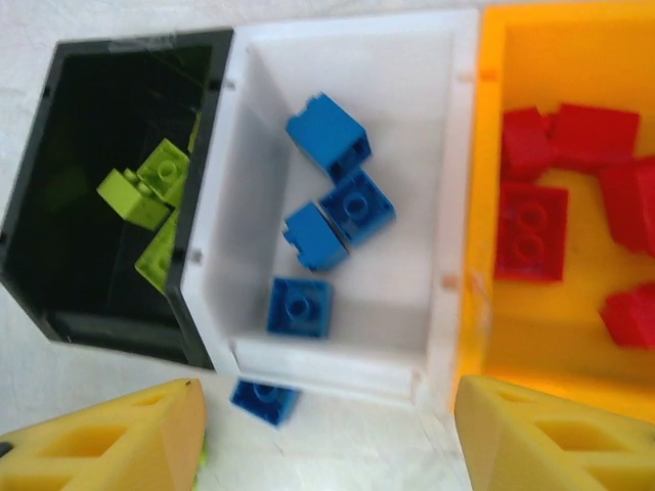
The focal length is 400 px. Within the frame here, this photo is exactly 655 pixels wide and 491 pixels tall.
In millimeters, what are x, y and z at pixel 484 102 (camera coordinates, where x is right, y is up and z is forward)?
(67, 60, 166)

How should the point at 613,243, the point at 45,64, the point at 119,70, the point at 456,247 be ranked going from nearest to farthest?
1. the point at 456,247
2. the point at 613,243
3. the point at 119,70
4. the point at 45,64

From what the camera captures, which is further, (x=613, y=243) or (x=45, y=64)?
(x=45, y=64)

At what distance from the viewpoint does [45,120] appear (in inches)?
9.10

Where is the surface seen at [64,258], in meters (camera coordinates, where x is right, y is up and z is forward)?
(-0.161, -0.007, 0.249)

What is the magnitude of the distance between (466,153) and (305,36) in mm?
101

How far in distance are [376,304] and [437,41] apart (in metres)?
0.14

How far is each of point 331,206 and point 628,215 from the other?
147 millimetres

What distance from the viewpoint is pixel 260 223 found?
234 millimetres

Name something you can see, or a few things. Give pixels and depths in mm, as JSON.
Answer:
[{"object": "white bin", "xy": [399, 276], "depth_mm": 236}]

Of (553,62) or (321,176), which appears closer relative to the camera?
(553,62)

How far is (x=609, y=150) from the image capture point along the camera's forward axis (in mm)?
205

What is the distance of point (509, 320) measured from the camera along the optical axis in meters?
0.21

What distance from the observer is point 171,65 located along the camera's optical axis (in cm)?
23.4

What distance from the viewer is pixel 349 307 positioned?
0.24 m

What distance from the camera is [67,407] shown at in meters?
0.28

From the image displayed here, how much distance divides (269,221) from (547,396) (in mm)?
189

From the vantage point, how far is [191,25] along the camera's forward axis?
1.062 ft
